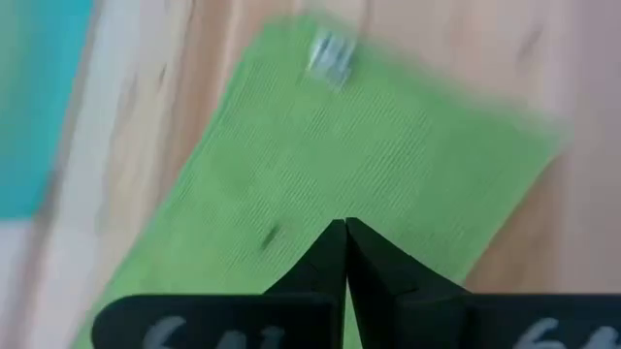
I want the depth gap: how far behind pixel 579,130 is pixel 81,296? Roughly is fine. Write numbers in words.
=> Nine centimetres.
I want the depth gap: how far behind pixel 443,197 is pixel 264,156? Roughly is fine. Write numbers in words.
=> Four centimetres.
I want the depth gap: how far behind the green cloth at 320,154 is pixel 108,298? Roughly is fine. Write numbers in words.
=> Four centimetres.
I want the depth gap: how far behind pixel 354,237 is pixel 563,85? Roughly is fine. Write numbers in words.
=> Four centimetres.
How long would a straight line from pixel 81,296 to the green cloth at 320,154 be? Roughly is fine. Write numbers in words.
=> Twenty centimetres.
